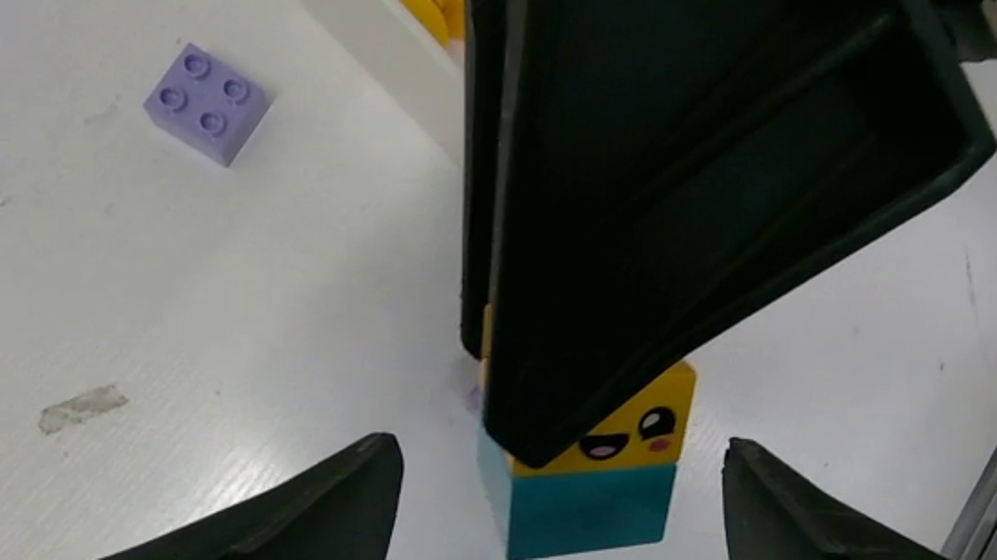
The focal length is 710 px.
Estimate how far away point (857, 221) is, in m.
0.10
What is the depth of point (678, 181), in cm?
9.8
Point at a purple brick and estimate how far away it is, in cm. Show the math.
Pixel: (206, 103)
Opposite edges: (183, 139), (230, 69)
Span in the image = sqrt((230 - 183)^2 + (139 - 69)^2) = 84 px
Actual span: about 3.3 cm
Depth = focal length * actual span / span in the image = 710 * 3.3 / 84 = 27.9 cm
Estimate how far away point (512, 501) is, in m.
0.12
